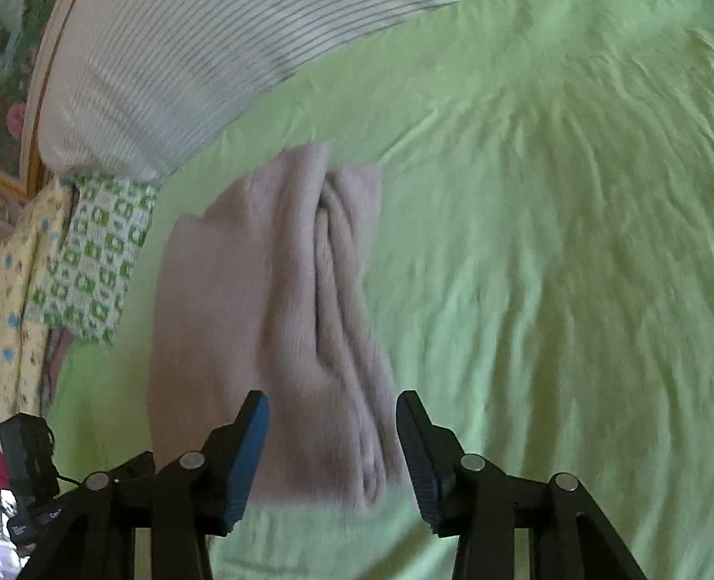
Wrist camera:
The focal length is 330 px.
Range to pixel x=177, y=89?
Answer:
Roughly 35.5 cm from the viewpoint.
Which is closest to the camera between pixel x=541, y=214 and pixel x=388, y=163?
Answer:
Going with pixel x=541, y=214.
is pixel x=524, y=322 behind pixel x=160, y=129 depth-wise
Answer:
Nope.
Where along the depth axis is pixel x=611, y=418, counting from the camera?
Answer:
Roughly 12.1 cm from the viewpoint.
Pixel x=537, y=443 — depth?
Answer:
14.4 cm.
